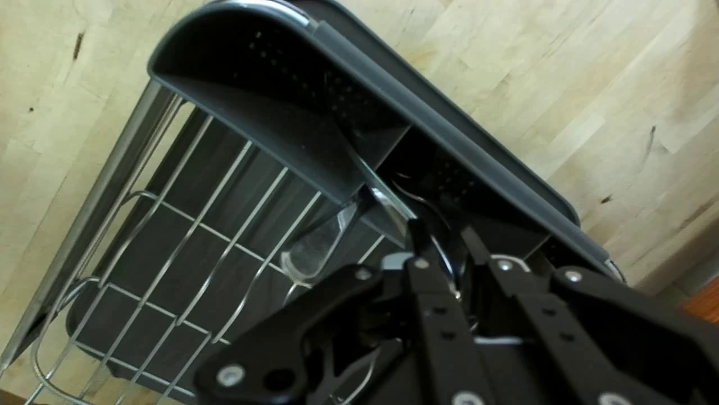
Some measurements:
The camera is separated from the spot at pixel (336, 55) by 6.8 inches.
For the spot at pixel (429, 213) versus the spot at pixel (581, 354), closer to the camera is the spot at pixel (581, 354).
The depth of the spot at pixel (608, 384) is 2.9 inches.
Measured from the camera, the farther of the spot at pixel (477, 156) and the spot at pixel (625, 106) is the spot at pixel (625, 106).
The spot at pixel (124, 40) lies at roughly 12.1 inches from the camera.
